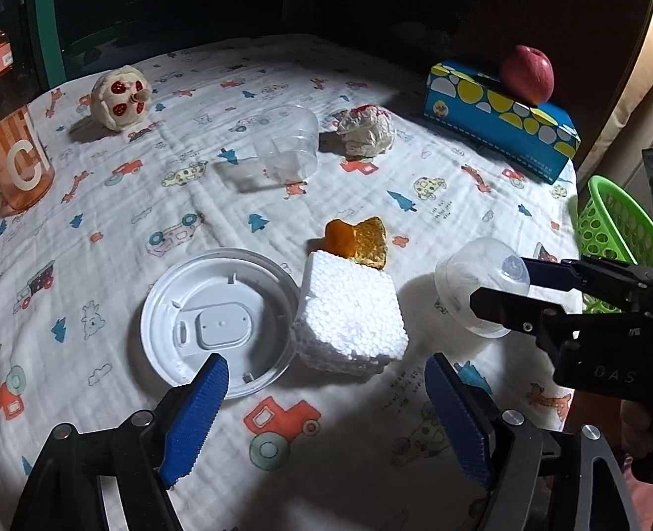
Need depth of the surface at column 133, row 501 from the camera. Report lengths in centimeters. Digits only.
4

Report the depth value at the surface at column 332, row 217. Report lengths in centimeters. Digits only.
24

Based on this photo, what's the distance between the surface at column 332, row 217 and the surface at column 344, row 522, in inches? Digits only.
8

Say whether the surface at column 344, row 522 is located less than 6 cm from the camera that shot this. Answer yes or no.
no

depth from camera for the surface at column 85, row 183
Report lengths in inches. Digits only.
10

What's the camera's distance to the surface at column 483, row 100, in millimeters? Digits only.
316

